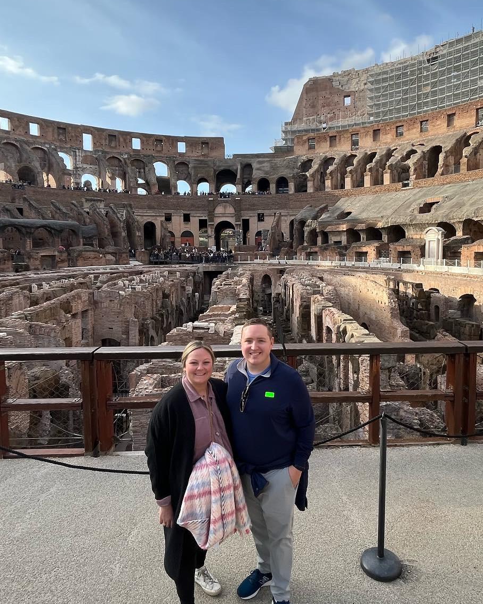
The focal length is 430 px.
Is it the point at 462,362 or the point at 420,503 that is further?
the point at 462,362

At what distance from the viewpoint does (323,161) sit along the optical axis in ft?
169

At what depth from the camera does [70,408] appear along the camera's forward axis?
3.77 meters

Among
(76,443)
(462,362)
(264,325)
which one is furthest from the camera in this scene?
(76,443)

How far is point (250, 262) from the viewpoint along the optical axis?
3815 cm

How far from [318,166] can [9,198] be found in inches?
1315

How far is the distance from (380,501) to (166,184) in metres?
59.2

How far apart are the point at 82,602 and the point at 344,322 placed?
7168mm

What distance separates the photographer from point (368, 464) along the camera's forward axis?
353 cm

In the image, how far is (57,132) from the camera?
50.2 m

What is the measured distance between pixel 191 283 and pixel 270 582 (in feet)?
94.1

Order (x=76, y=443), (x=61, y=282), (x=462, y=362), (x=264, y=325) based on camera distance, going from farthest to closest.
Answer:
1. (x=61, y=282)
2. (x=76, y=443)
3. (x=462, y=362)
4. (x=264, y=325)

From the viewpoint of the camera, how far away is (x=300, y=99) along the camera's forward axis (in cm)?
6511

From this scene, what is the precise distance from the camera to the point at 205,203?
161 ft

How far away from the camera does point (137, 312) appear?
51.7 feet

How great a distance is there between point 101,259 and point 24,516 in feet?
116

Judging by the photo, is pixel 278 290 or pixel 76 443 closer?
pixel 76 443

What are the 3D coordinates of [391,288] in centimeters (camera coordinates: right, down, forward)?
(651, -62, 1808)

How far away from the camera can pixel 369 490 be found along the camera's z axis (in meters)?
3.20

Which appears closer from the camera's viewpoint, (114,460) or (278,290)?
(114,460)

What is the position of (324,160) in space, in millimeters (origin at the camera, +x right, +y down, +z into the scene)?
(10389, -17776, 51488)

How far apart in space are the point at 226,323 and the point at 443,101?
55047mm

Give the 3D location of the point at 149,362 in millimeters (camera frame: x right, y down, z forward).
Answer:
(-1577, 1017, 7690)
